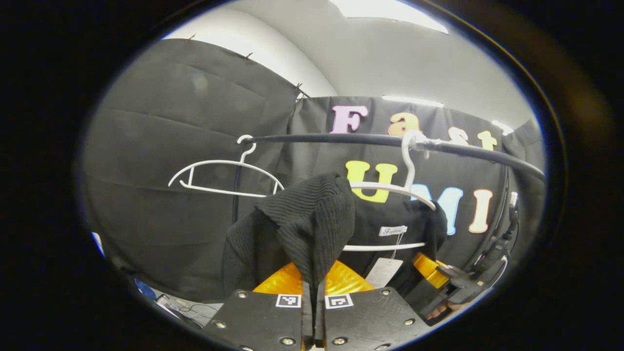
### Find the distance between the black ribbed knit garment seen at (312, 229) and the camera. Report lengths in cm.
12 centimeters

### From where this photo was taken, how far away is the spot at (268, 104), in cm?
103 centimeters

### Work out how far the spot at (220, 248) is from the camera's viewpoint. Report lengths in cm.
81 centimeters

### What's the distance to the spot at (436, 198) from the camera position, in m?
0.68 meters

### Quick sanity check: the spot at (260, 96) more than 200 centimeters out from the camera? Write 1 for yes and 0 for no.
0

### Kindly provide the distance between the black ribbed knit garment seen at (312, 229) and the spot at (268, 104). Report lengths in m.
1.19 meters

